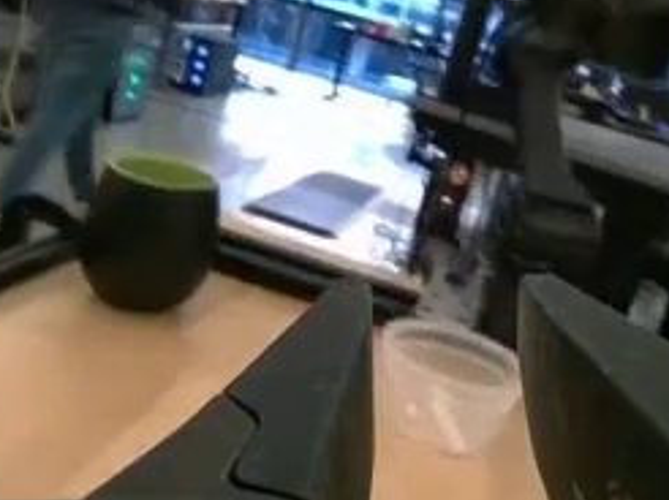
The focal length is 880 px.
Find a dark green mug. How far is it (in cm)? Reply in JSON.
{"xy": [148, 240], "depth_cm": 63.8}
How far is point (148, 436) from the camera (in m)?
0.500
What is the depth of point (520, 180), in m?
0.777
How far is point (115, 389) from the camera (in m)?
0.539
